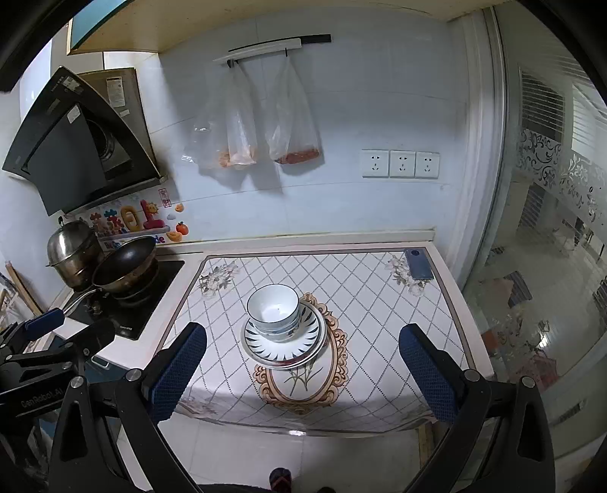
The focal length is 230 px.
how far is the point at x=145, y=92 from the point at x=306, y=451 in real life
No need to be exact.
164 cm.
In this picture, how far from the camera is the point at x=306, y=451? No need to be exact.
85 cm.
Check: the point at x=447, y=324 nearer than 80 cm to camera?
Yes.
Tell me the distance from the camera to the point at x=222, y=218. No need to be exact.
82 cm.
